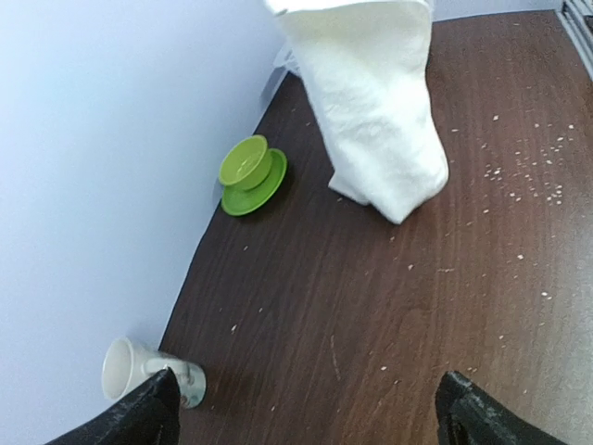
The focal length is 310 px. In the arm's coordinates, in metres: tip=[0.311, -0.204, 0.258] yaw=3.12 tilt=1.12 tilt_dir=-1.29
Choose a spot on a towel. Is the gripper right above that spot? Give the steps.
Towel: pixel (361, 51)
Spot straight below the gripper: (433, 403)
Gap right in the picture: about 0.038 m, after correcting for the viewing angle (in raw pixels, the point is left of the landing spot)
Gap up in the picture: about 0.273 m
Picture right, in the arm's axes = (cos(yaw), sin(yaw)) = (cos(3.12), sin(3.12)) = (-1.000, 0.022)
Picture up, in the arm's axes = (-sin(yaw), cos(yaw)) = (-0.022, -1.000)
Move = gap right * picture right + gap up * picture up = 0.038 * (-1.000, 0.022) + 0.273 * (-0.022, -1.000) = (-0.044, -0.272) m
Target = tip + move = (0.311, -0.204) + (-0.044, -0.272) = (0.267, -0.476) m
Distance to move = sqrt((-0.044)^2 + (-0.272)^2) = 0.276 m
Lined up (within 0.02 m)? 0.276 >= 0.02, so no
